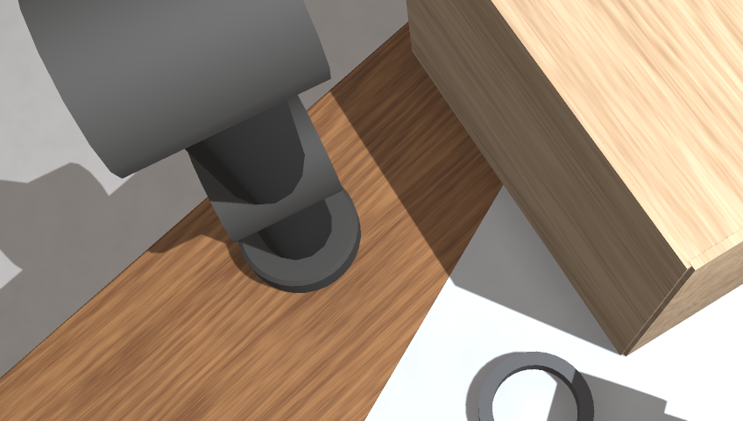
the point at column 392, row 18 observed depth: 1755 millimetres
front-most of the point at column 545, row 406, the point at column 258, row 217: the point at column 258, row 217
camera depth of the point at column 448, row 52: 912 millimetres
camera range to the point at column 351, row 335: 966 millimetres
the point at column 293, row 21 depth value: 385 millimetres
